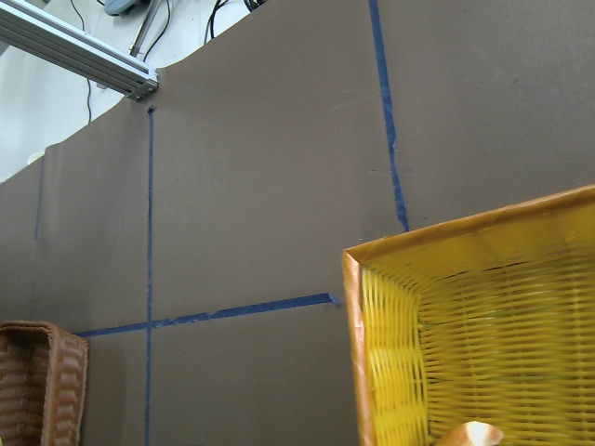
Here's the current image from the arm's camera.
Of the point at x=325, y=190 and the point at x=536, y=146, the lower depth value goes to the point at x=536, y=146.
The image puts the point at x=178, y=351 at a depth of fifty-six centimetres.
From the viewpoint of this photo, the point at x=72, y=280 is seventy-seven centimetres away.
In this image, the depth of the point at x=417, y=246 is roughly thirty-two centimetres.
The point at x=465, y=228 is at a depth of thirty centimetres.
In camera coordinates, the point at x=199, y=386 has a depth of fifty-three centimetres.
